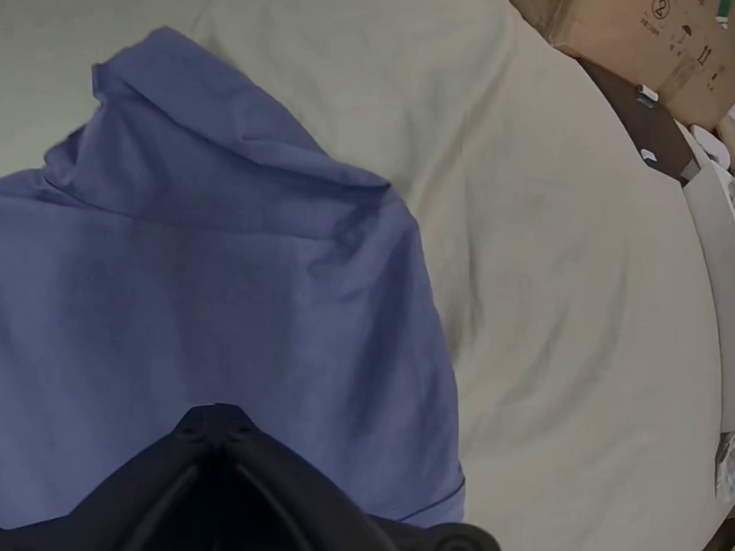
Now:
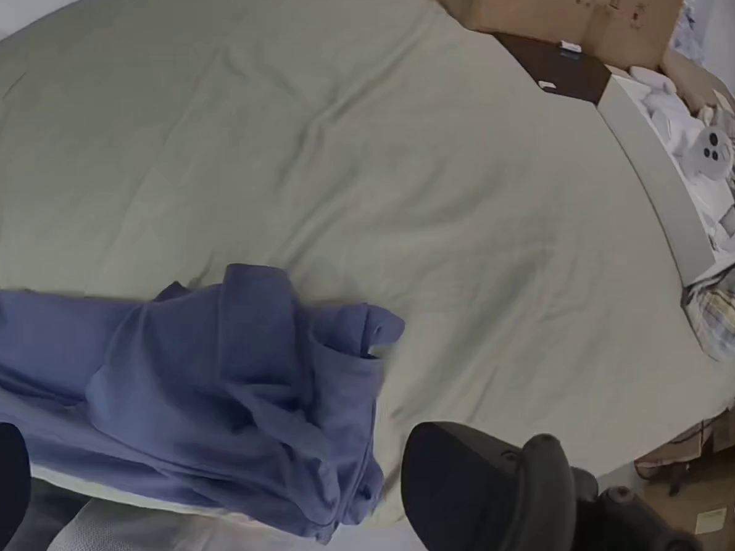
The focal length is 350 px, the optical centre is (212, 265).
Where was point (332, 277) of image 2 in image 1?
hidden
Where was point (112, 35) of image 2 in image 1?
out of view
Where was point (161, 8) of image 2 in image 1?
out of view
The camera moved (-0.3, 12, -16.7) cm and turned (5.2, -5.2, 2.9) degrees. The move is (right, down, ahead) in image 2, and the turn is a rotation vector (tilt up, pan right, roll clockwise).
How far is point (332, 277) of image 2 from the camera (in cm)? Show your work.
Same point in image 1: hidden, so can't triangulate
Depth: about 26.0 cm
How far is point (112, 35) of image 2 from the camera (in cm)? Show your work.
Same point in image 1: out of view, so can't triangulate
Depth: about 59.2 cm
